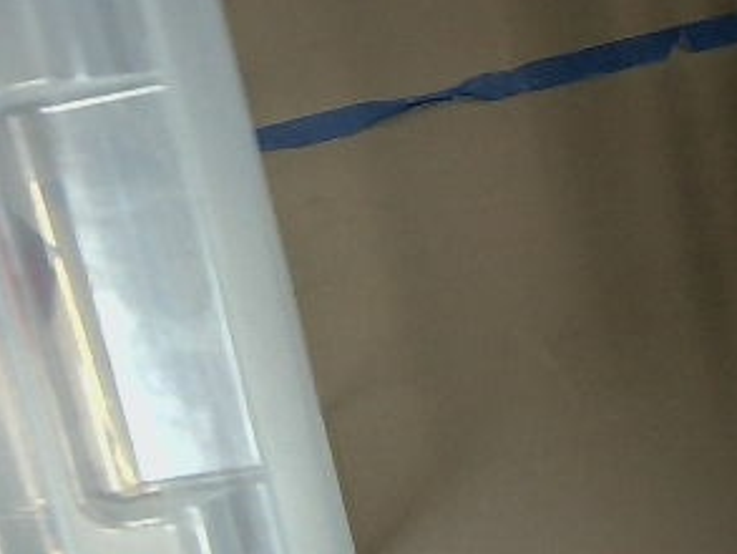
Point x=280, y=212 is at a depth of 40.9 centimetres.
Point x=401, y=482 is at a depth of 42.9 centimetres.
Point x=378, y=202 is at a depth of 40.3 centimetres.
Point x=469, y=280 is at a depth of 40.5 centimetres.
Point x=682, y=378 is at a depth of 40.2 centimetres.
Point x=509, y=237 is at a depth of 39.9 centimetres.
